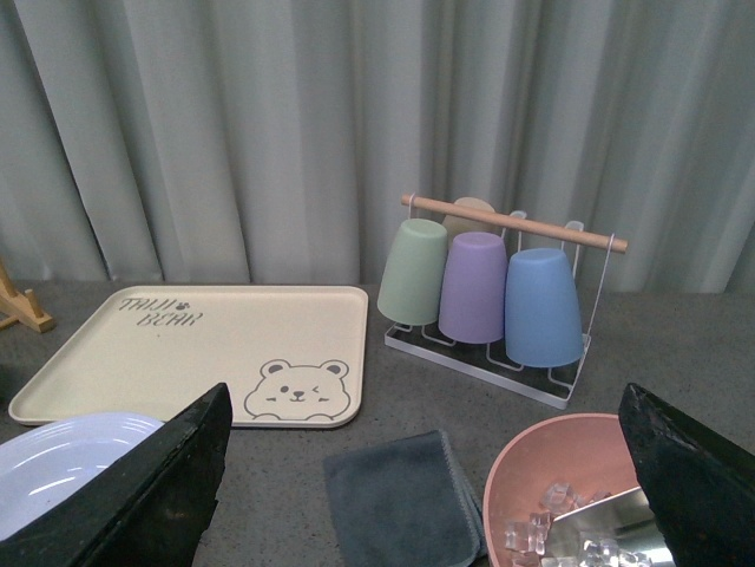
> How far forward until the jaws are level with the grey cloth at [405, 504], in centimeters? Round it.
18 centimeters
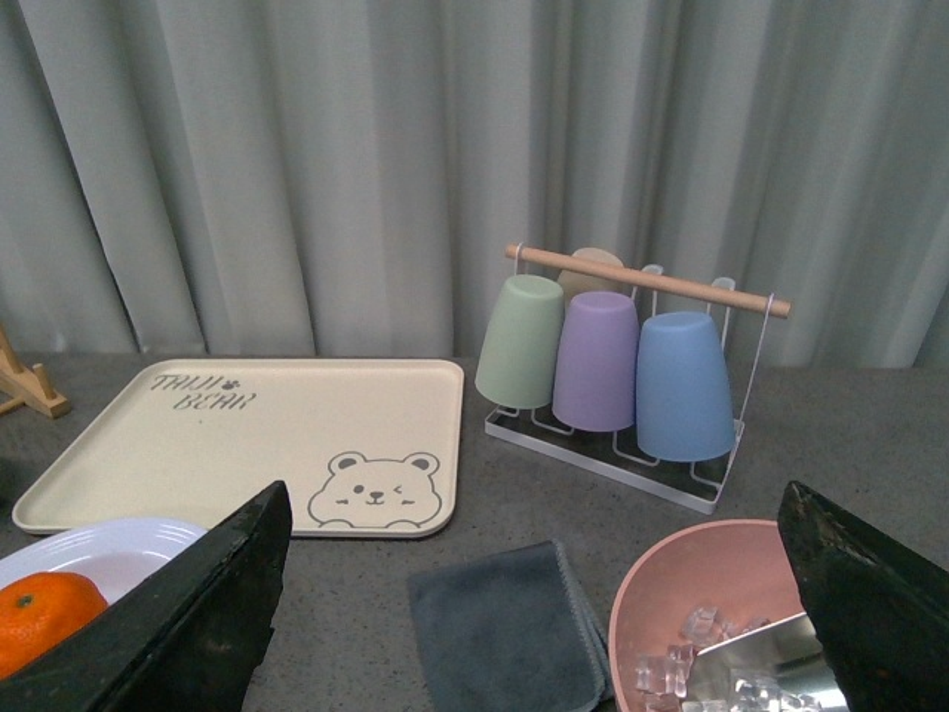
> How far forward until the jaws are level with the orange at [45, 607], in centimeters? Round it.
15 centimeters
